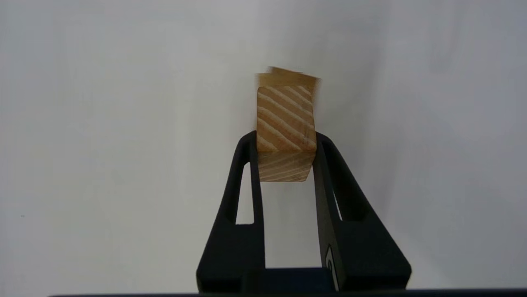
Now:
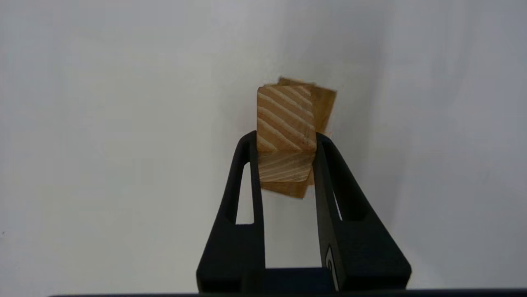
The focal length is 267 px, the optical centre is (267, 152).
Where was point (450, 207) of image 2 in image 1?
[415, 180]
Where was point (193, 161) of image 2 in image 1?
[188, 140]
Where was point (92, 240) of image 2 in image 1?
[98, 212]
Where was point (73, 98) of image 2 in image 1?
[82, 83]
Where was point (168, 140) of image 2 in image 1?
[166, 120]
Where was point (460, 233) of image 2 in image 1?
[424, 203]
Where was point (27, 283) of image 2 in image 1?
[39, 253]
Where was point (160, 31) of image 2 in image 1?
[159, 24]
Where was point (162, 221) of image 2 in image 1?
[161, 194]
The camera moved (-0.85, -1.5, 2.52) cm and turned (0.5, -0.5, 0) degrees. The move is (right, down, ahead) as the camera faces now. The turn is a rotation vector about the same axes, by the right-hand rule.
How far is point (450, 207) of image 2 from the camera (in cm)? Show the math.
Same point in image 1: (415, 180)
Lens distortion: small
Corrected for the turn = (415, 180) rotated by (-0.5, 0.5, 0) degrees = (418, 183)
Shift in x = 418 - 450 = -32 px
Pixels from centre = 418 - 267 = 151 px
Depth = (focal length * move right - pixels from centre * move ahead) / shift = (267 * (-0.85) - 151 * 2.52) / (-32) = (-226.95 - 380.52) / (-32) = -607.47 / (-32) = 19.0 cm
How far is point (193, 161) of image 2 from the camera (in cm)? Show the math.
Same point in image 1: (188, 140)
Lens distortion: small
Corrected for the turn = (188, 140) rotated by (-0.5, 0.5, 0) degrees = (191, 142)
Shift in y = 142 - 161 = -19 px
Pixels from centre = 142 - 152 = -10 px
Depth = (focal length * move down - pixels from centre * move ahead) / shift = (267 * (-1.5) - (-10) * 2.52) / (-19) = (-400.5 - (-25.2)) / (-19) = -375.3 / (-19) = 19.8 cm
